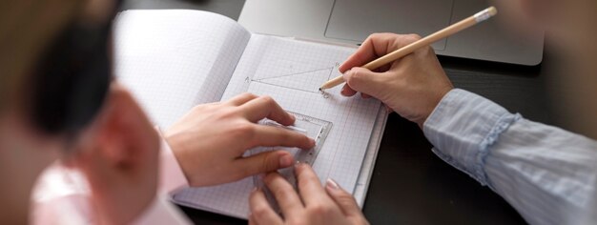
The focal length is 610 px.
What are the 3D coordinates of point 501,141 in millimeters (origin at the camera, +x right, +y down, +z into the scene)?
(243, 35, 727)

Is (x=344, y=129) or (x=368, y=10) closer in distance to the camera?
(x=344, y=129)

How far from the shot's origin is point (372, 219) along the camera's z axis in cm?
71

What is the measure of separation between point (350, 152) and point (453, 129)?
130 mm

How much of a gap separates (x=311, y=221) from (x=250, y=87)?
261 millimetres

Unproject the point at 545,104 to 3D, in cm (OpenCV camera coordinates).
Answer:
(33, -1, 81)

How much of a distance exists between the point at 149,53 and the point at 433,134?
1.41ft

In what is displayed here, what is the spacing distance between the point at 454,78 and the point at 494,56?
67mm

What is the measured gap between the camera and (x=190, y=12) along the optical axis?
0.94m

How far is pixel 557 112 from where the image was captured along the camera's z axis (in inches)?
31.4

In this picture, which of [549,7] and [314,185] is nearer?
[314,185]

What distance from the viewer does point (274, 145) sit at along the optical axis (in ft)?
2.45

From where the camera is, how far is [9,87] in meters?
0.32

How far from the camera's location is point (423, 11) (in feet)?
3.02

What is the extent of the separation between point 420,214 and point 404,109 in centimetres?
14

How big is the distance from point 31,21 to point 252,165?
430 millimetres

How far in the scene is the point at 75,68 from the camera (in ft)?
1.14

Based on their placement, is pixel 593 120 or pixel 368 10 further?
pixel 368 10

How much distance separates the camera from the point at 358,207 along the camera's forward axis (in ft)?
2.29

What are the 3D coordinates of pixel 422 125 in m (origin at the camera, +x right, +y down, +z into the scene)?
(0.16, 0.02, 0.78)

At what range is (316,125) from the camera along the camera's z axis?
80 cm
